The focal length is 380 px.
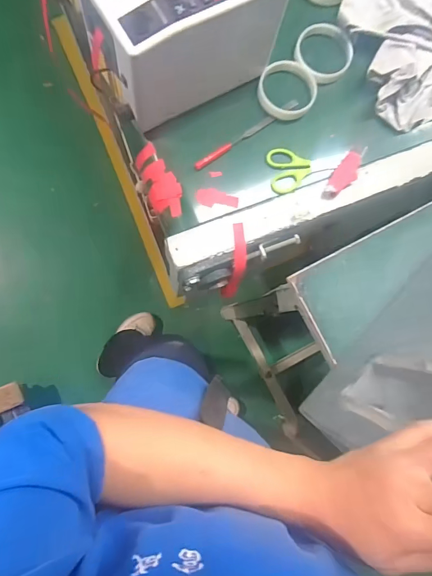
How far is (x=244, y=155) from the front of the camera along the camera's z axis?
1.762 feet

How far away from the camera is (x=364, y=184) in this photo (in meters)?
0.541

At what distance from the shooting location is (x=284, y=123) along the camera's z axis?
0.555 metres

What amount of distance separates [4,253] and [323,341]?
1.459 m

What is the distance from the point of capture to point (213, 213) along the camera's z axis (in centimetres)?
52.8

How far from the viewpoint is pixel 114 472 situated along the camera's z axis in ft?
0.820

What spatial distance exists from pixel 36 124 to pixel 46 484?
1.539m

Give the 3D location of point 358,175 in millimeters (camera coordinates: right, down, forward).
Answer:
(204, -161, 549)

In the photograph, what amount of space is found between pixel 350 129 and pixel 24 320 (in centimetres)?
131.7

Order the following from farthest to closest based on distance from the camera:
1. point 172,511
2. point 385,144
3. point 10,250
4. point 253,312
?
point 10,250 → point 253,312 → point 385,144 → point 172,511

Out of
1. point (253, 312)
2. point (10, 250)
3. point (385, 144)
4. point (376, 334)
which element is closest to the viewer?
point (376, 334)

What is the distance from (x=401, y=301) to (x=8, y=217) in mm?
1531

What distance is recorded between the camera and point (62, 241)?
5.254 feet

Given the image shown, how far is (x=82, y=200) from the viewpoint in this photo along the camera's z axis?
1570 millimetres

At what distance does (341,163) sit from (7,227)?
4.707ft

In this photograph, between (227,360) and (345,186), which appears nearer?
(345,186)

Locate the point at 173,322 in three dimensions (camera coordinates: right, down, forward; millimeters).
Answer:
(-143, 117, 1273)

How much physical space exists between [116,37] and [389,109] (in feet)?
1.288

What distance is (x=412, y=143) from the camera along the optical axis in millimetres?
569

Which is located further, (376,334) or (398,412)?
(376,334)

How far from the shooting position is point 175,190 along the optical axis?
524 mm

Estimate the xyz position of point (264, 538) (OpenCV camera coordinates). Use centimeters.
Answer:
(2.9, 14.9, 22.1)

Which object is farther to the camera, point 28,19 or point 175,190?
point 28,19
